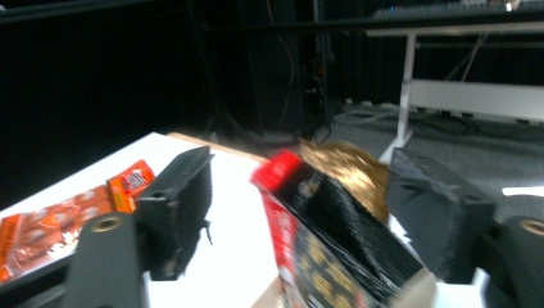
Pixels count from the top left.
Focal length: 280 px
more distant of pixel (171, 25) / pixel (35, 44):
pixel (171, 25)
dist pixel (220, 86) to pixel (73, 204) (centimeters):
128
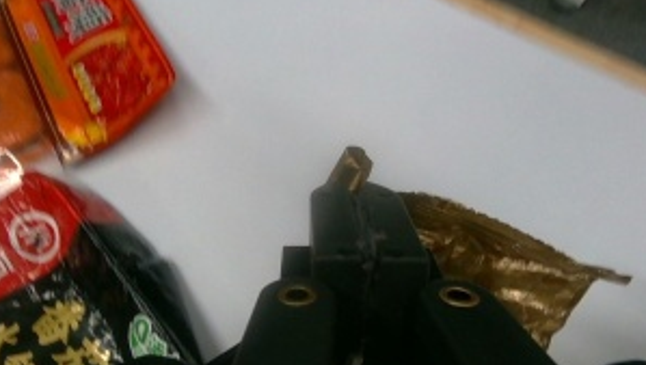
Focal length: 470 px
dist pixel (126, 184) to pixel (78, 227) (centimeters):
5
